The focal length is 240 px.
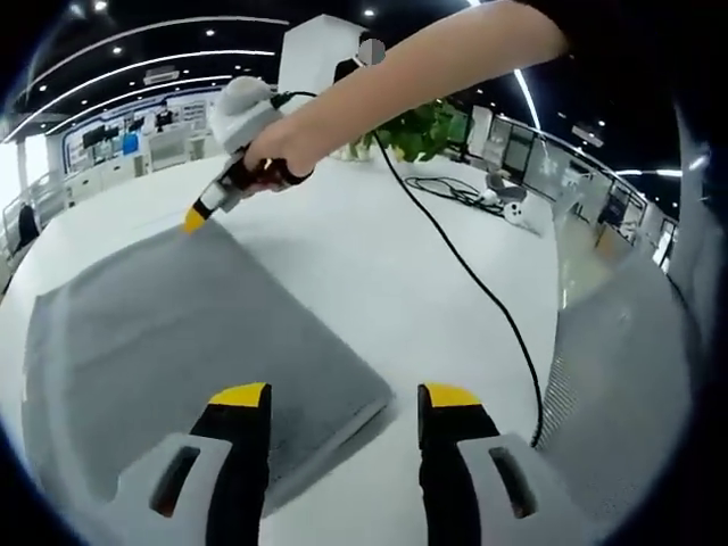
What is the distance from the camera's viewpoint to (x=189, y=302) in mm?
191

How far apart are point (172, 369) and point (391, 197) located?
0.488 meters

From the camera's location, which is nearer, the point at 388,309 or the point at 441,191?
the point at 388,309

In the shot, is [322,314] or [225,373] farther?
[322,314]

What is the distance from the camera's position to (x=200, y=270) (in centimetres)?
23.0

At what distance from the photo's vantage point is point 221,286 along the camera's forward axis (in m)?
0.216

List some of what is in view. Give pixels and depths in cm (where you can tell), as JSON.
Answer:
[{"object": "round white bench", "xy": [375, 250], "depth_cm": 30.4}, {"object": "black cable", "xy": [480, 284]}]

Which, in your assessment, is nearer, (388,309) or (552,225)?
(388,309)

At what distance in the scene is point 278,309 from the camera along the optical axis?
203 mm

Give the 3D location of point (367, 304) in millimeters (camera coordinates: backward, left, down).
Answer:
(-225, -13, 26)

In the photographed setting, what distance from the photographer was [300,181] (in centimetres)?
26.0

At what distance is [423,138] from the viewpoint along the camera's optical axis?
0.575 m

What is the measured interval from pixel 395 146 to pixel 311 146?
545mm

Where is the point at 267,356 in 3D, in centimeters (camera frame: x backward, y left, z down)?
(-16.5, 6.4, 5.9)

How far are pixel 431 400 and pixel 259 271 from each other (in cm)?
21.0

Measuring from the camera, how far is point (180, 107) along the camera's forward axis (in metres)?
3.431

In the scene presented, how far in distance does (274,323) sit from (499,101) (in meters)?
6.503

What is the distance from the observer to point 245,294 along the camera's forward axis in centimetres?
21.3
